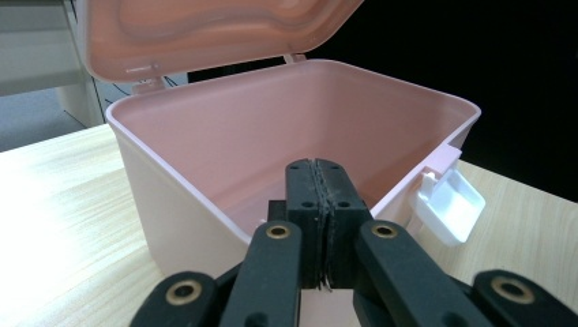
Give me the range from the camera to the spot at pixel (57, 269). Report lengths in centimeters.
21.8 centimeters.
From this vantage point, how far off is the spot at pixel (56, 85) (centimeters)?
127.1 centimeters.
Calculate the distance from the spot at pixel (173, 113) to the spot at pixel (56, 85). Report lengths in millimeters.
1449 millimeters.
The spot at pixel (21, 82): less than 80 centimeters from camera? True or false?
False.
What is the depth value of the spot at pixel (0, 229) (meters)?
0.244 meters.
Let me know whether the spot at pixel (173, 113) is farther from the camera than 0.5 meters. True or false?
False.
